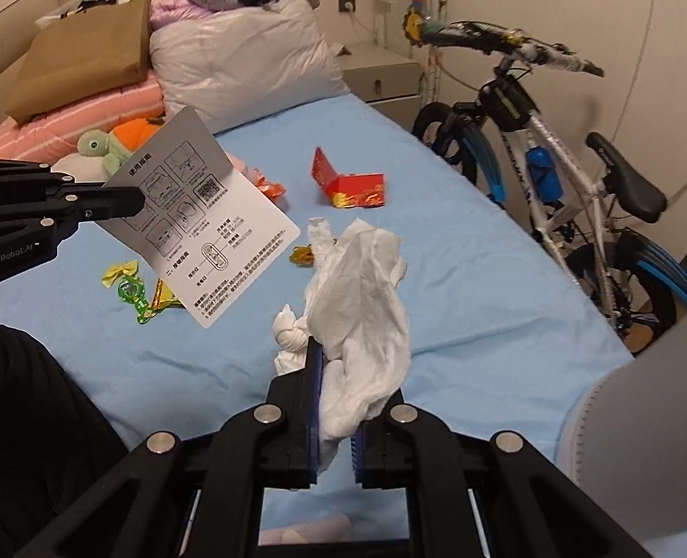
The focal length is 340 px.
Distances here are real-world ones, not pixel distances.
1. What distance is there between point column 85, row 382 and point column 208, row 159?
Measured in 3D, the distance from point column 85, row 382 to point column 208, row 159 is 391 mm.
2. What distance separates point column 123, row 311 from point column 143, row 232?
A string stretched from point column 123, row 311 to point column 143, row 232 would measure 334 mm.
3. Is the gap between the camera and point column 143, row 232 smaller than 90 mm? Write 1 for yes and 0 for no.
0
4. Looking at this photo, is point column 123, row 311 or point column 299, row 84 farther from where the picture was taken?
Between point column 123, row 311 and point column 299, row 84, the greater distance from the camera belongs to point column 299, row 84.
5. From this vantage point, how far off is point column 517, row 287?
The image puts point column 517, row 287 at a depth of 472 mm.
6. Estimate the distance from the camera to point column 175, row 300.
Along the camera's viewing axis, point column 175, row 300 is 440 mm out.
